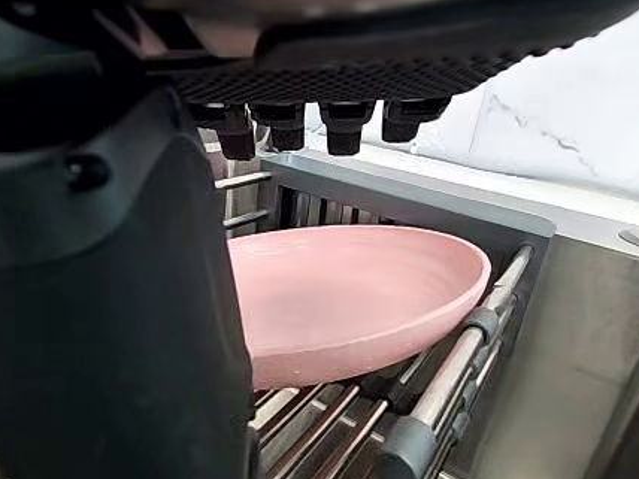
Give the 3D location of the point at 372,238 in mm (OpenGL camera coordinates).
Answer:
(34, 2, -293)

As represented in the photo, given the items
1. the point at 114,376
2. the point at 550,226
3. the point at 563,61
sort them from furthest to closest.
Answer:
the point at 563,61 → the point at 550,226 → the point at 114,376

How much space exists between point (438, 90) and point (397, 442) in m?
0.093

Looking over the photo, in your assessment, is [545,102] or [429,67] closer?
[429,67]

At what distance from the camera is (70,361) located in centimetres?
4.7

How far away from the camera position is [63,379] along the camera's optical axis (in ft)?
0.156

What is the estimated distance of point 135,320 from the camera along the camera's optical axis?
49mm

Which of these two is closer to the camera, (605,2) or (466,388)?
(605,2)

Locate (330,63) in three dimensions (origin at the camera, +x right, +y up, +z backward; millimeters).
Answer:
(1, 24, -60)

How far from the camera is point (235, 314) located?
2.52 inches

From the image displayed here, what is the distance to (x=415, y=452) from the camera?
0.122 m

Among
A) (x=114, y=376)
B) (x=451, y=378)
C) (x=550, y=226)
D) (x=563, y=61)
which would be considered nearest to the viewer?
(x=114, y=376)

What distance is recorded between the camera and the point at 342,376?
5.60 inches

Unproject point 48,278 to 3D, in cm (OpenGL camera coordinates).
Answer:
(-2.7, -0.4, -4.4)

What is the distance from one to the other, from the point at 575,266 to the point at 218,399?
257mm

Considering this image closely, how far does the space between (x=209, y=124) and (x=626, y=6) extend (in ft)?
0.305

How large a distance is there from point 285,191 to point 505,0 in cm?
31.8

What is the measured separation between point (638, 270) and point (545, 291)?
0.154 feet

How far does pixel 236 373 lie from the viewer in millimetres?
64

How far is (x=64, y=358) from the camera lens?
0.154 feet

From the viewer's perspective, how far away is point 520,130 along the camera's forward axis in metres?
0.403

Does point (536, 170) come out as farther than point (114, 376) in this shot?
Yes
